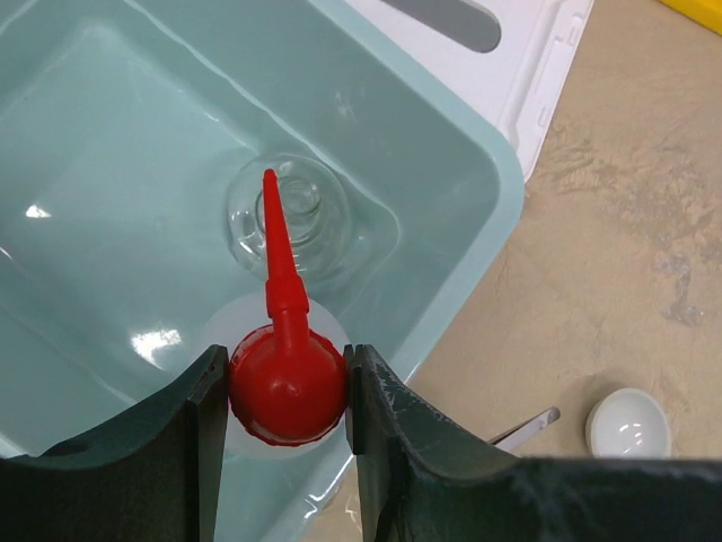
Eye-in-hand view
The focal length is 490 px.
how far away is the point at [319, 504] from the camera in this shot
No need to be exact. About 17 cm
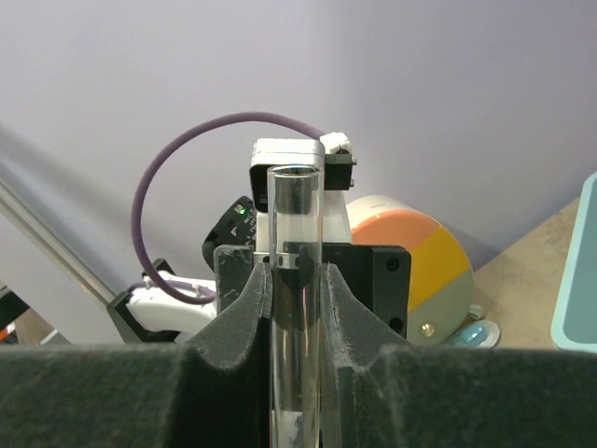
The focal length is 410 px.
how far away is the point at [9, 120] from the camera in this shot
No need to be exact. About 69 cm
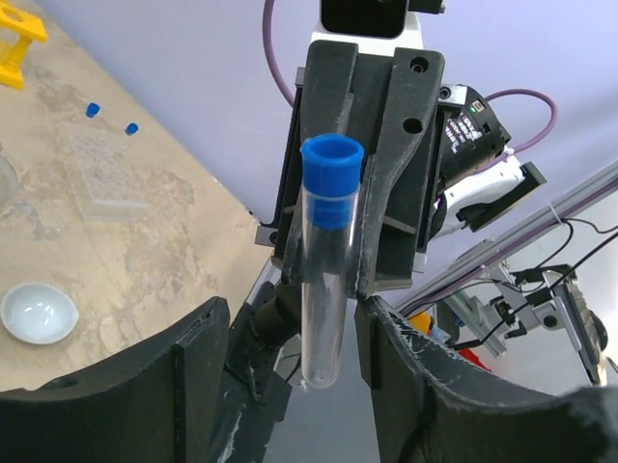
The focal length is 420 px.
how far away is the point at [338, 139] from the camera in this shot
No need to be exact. About 9 cm
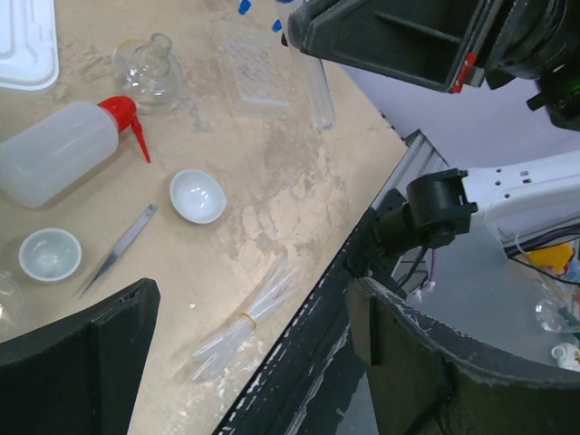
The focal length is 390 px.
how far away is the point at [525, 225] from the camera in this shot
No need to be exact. About 78 cm
